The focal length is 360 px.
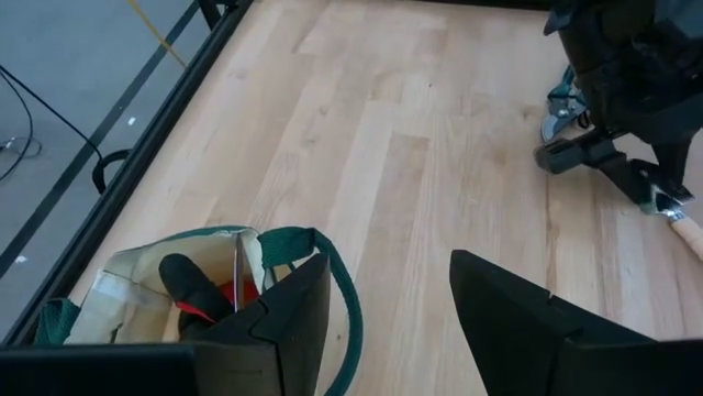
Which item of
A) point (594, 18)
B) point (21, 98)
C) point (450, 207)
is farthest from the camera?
point (21, 98)

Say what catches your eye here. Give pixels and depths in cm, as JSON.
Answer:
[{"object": "black handle", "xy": [189, 288], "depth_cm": 24.2}]

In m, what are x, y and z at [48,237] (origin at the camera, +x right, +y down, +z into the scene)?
(-1.223, 0.142, 1.407)

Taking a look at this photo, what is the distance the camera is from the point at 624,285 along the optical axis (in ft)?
1.132

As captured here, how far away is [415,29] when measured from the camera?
1.834ft

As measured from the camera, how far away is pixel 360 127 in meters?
0.470

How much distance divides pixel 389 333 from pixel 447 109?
0.972 ft

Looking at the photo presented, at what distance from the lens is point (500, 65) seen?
507mm

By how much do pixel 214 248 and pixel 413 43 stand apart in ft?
1.441

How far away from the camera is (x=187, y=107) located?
515 millimetres

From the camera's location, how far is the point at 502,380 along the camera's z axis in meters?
0.077

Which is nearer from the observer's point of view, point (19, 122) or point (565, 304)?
point (565, 304)

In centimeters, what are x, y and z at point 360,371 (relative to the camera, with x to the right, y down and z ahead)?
(0.6, 15.6, 32.7)

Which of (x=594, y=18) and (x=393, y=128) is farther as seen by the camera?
(x=393, y=128)

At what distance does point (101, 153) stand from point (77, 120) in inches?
11.36

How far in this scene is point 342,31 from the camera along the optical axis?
57.1 cm

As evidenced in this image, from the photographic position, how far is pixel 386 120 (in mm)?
472

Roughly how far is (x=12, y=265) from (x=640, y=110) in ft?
6.293
